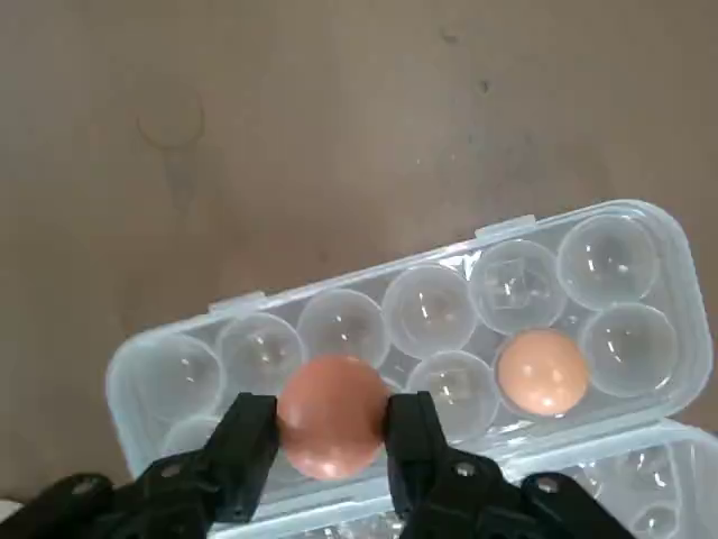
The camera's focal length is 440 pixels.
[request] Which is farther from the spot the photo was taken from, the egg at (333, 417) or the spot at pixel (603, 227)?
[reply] spot at pixel (603, 227)
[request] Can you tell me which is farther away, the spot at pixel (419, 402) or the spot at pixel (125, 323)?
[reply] spot at pixel (125, 323)
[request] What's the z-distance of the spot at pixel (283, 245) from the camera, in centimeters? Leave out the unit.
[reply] 25.9
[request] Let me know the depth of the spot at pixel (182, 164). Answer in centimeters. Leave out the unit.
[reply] 26.0
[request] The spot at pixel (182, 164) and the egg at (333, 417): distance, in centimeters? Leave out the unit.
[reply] 20.0
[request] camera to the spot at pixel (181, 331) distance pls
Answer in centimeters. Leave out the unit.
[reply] 23.4
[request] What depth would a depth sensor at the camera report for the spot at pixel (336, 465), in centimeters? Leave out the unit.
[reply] 12.3
